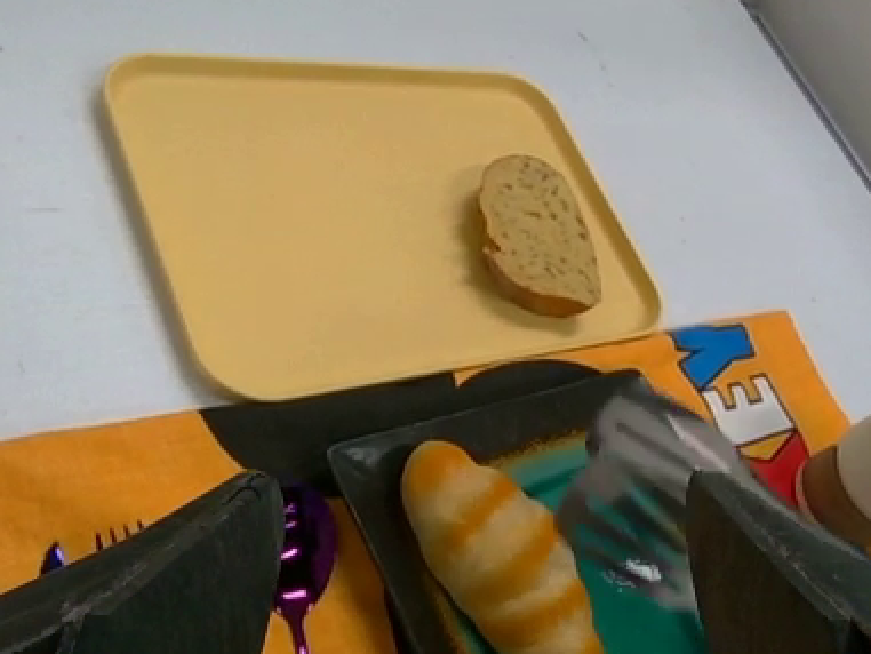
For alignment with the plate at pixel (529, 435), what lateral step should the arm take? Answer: right 1.2 centimeters
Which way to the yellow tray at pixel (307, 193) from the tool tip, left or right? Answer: left
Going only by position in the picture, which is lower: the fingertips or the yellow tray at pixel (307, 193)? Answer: the fingertips
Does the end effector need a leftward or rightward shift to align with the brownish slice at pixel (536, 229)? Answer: right
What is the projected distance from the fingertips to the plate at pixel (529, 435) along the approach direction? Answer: ~19.4 centimeters
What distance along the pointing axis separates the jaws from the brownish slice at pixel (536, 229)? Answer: ~33.3 centimeters
